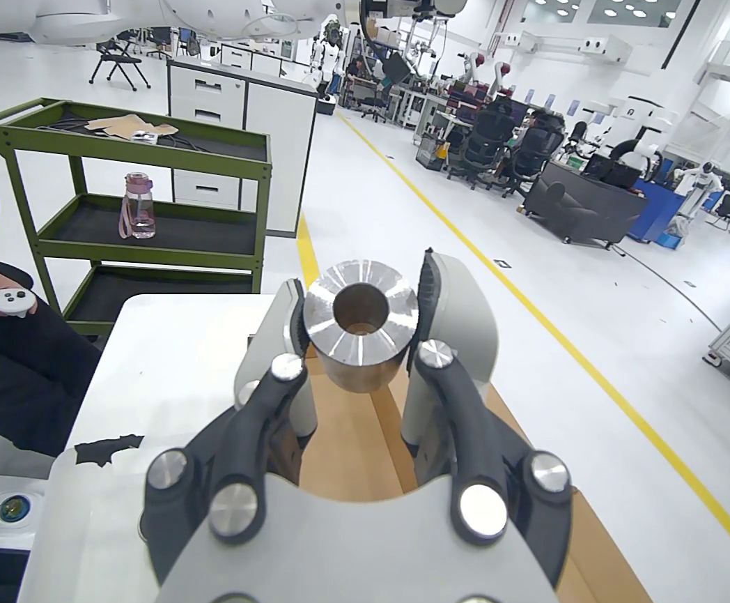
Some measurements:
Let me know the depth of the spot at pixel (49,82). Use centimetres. 287.3 centimetres
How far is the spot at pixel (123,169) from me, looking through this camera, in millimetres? 2135 millimetres
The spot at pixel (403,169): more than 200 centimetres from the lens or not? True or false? true
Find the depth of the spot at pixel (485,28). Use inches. 210.9 inches
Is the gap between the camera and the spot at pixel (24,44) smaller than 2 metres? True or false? false
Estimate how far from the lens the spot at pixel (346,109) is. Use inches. 209.3 inches
